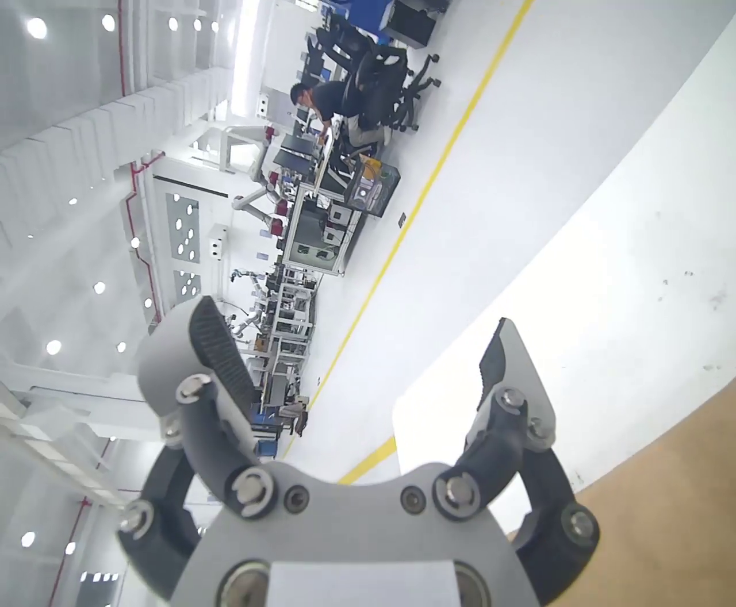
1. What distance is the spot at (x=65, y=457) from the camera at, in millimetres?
5097
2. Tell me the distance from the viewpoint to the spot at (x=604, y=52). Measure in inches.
36.2
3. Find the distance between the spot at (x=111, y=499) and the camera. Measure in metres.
6.159
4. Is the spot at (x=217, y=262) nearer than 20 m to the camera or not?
Yes.
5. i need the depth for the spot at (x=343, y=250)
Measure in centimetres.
355.6
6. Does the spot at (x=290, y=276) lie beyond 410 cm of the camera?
Yes.
